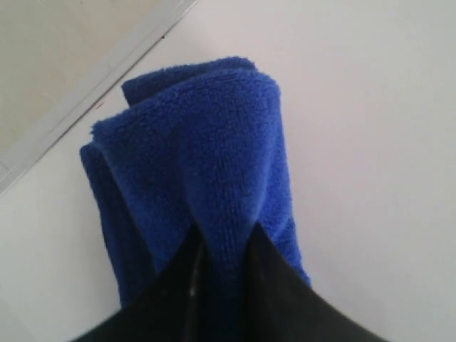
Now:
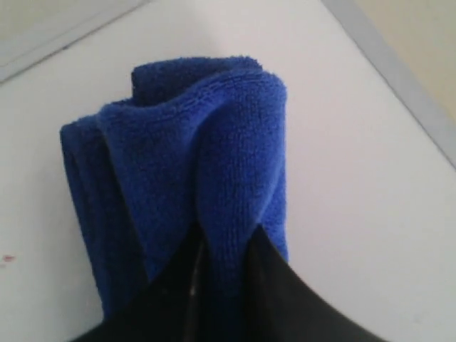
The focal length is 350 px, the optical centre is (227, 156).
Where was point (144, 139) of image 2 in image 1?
moved
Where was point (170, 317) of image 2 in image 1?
on the gripper
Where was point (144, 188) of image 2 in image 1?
moved
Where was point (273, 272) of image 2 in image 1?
on the gripper
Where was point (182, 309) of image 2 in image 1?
on the gripper
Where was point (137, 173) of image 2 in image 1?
moved
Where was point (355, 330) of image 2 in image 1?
on the gripper
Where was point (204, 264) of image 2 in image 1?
on the gripper
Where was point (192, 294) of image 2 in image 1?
on the gripper
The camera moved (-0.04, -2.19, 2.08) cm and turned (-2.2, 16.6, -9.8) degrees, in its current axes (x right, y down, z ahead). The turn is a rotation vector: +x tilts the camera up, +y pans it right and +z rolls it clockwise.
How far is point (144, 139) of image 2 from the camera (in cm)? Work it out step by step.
Same point in image 1: it moved, so can't triangulate
Estimated depth ≈ 10.5 cm
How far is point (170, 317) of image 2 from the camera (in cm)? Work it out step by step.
Same point in image 1: it moves with the camera, so can't triangulate
Estimated depth ≈ 6.8 cm
